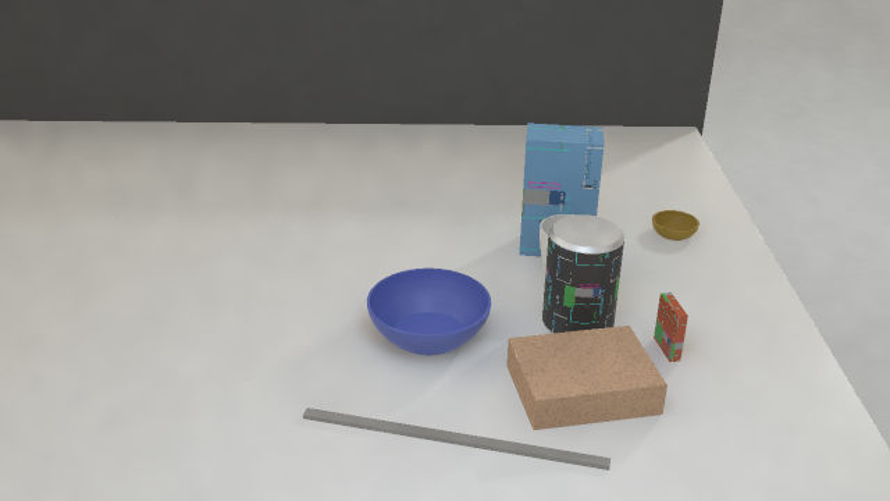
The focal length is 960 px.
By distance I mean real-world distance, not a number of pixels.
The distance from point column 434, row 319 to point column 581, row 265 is 171 mm.
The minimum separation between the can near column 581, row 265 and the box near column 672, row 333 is 41 mm.
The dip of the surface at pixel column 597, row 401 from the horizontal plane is 90 deg.
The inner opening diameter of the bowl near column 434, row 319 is 118 mm.
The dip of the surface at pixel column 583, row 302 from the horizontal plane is 90 deg.
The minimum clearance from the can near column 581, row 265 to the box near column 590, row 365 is 22 mm.
